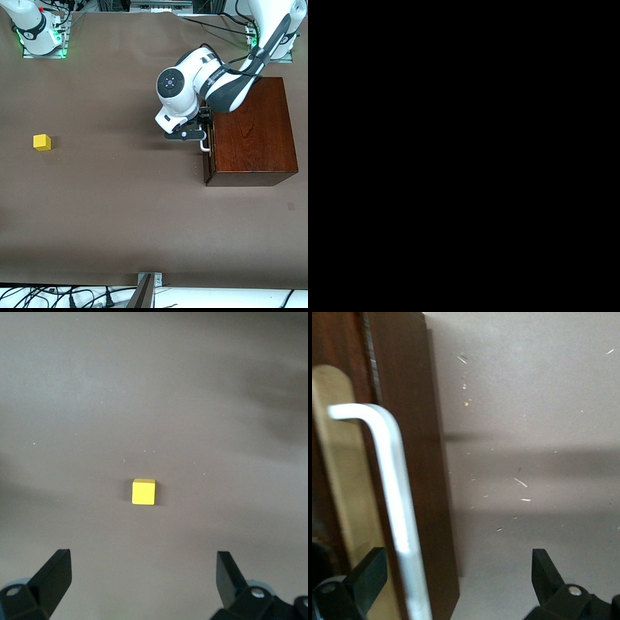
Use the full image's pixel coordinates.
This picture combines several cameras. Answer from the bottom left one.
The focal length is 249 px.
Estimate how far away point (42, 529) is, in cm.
62.3
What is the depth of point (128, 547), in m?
0.62
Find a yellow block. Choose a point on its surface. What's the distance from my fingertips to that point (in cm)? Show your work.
Where the fingertips would meet: pixel (146, 557), depth: about 16.4 cm
Yellow block: pixel (143, 491), depth: about 55.6 cm
Ahead = object depth - fingertip depth = 55.6 - 16.4 = 39.2 cm
Right of the fingertips: about -3.2 cm
Down from the fingertips: about -0.5 cm
Straight-line distance = sqrt(ahead^2 + right^2 + down^2) = sqrt(39.2^2 + (-3.2)^2 + (-0.5)^2) = 39.3 cm
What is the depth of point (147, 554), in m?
0.63
